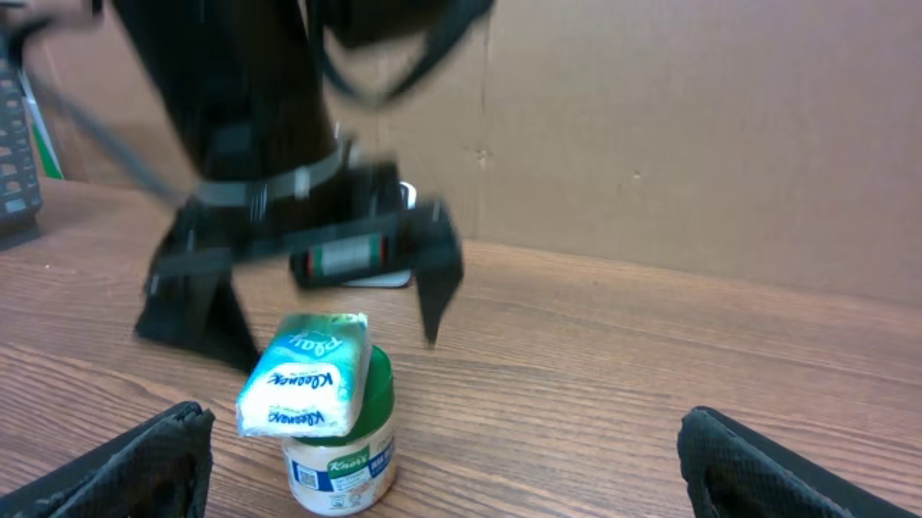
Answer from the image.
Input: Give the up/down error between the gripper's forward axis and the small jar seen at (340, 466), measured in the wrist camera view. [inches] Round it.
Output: 5 inches down
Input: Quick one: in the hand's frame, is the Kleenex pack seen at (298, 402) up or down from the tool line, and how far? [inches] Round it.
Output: 3 inches down
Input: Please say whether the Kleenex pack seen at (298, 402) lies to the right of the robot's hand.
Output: Nope
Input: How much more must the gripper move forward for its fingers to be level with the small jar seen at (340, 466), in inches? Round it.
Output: About 4 inches
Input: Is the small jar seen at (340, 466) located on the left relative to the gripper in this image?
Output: Yep
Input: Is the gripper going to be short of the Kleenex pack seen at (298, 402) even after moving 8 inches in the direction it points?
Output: Nope
